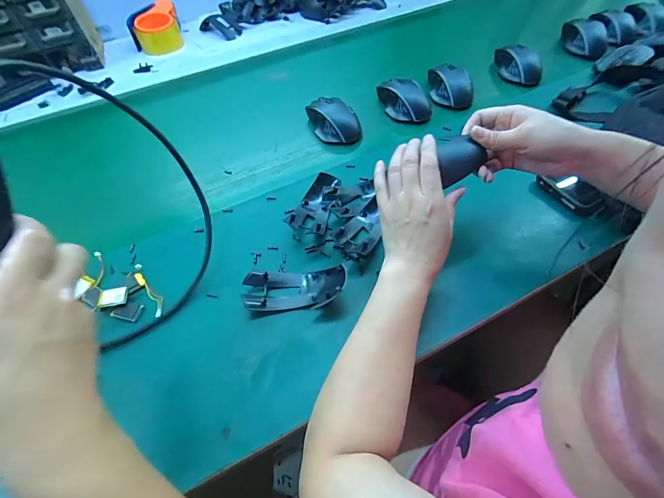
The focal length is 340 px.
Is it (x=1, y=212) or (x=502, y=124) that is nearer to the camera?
(x=1, y=212)

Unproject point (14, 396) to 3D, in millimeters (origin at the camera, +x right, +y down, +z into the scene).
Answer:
(-176, 82, 191)

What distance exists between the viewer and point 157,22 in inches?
30.02

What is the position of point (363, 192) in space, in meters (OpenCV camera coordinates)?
(0.044, -0.079, 0.480)

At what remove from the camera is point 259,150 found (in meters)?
0.576

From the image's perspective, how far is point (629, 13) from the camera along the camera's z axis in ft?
2.310

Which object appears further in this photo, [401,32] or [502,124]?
[401,32]

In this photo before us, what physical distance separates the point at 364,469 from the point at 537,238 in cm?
35.4

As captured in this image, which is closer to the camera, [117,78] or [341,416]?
[341,416]

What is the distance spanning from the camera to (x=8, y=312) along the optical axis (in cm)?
20.6

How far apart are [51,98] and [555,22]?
117.3 centimetres

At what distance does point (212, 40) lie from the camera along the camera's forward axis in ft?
2.565

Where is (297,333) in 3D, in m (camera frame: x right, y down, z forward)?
(-0.039, 0.094, 0.385)

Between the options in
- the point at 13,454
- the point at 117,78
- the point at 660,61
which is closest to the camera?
the point at 13,454

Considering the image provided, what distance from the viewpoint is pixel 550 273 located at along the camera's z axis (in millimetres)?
419

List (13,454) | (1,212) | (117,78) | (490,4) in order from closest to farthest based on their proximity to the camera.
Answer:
(13,454) < (1,212) < (117,78) < (490,4)

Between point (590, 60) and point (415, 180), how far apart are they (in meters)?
0.600

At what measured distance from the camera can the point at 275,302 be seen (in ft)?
1.293

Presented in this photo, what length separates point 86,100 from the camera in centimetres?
66.2

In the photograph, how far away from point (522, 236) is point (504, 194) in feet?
0.226

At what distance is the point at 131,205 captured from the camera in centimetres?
56.8

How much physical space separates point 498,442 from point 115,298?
1.306 ft

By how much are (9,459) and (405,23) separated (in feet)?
3.080
